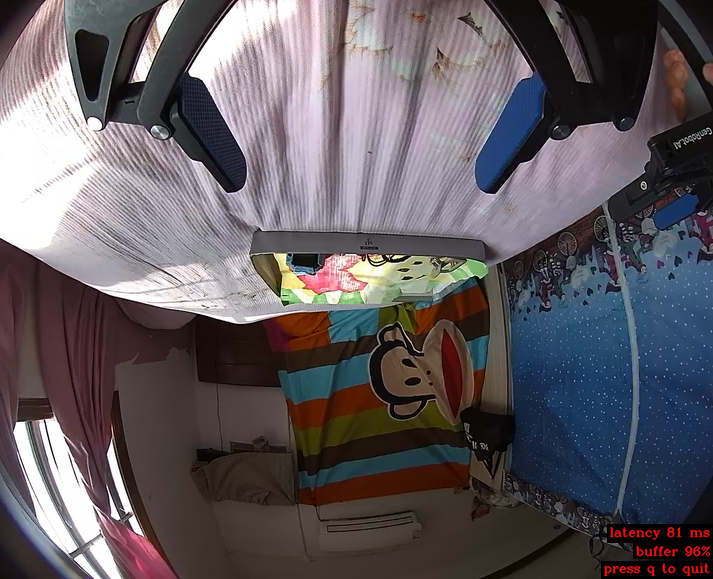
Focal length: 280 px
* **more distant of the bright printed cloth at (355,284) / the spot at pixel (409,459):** the spot at pixel (409,459)
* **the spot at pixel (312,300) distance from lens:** 22.8 in
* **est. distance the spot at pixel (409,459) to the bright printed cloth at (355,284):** 65.0 in
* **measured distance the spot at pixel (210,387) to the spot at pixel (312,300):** 63.6 in
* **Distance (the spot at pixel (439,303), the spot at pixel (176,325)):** 54.7 in
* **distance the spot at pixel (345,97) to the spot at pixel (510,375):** 58.8 in
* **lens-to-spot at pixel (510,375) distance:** 48.1 in
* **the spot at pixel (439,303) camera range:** 56.9 in
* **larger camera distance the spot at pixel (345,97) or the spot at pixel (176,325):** the spot at pixel (176,325)
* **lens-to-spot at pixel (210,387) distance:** 63.2 in
